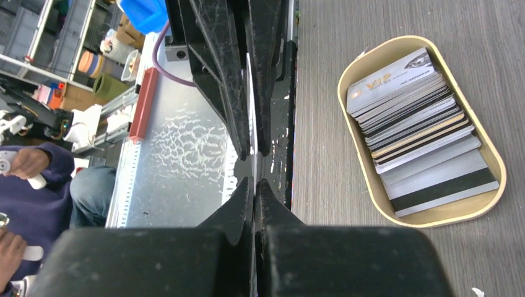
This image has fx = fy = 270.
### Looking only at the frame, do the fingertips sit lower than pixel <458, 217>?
no

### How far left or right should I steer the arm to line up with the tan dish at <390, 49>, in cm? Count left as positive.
-14.4

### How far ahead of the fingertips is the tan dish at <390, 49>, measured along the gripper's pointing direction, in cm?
18.3

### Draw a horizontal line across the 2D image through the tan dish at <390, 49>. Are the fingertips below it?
yes

